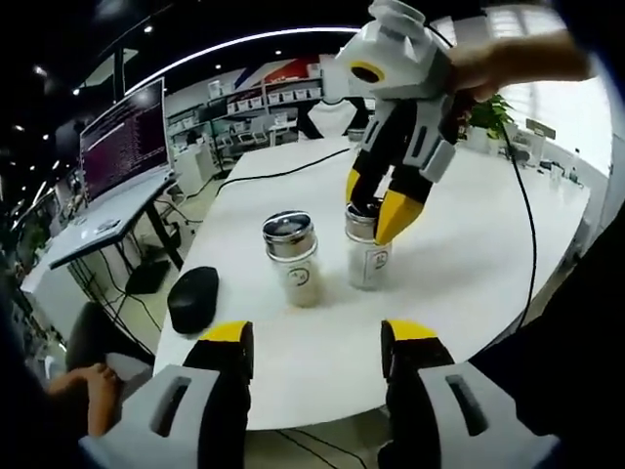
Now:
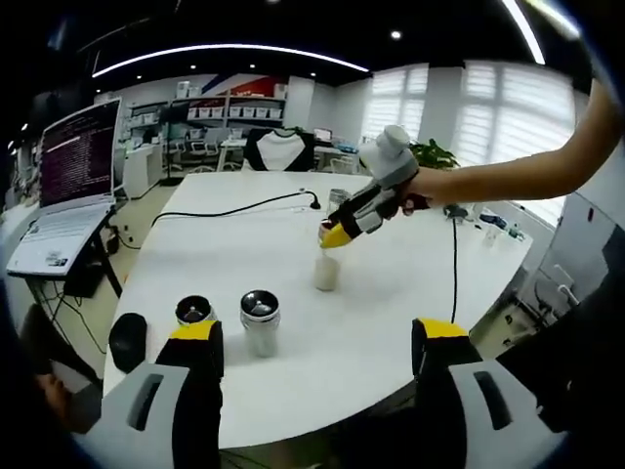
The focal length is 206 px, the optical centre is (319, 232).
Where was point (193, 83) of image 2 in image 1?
[224, 81]
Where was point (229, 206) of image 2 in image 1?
[293, 166]
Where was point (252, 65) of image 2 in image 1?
[278, 52]
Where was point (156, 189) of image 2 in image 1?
[211, 183]
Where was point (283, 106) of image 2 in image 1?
[321, 84]
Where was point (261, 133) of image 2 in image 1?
[309, 105]
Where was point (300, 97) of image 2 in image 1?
[335, 72]
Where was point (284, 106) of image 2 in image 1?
[322, 83]
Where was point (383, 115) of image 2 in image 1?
hidden
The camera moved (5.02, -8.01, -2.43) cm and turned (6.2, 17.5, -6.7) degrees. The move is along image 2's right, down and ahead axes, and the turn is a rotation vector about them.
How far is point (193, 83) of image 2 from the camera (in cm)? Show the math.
Match in image 1: (224, 81)
Lens distortion: too large to triangulate
Depth ≈ 332.4 cm
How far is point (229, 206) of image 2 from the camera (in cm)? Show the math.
Match in image 1: (293, 166)
Lens distortion: too large to triangulate
Depth ≈ 64.3 cm
